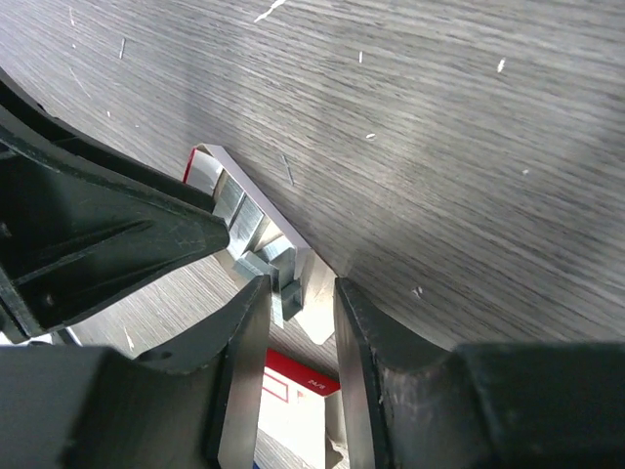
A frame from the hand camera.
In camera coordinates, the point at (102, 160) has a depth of 15.9 centimetres.
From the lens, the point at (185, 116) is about 19.2 centimetres away.
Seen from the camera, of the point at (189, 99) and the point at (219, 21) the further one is the point at (189, 99).
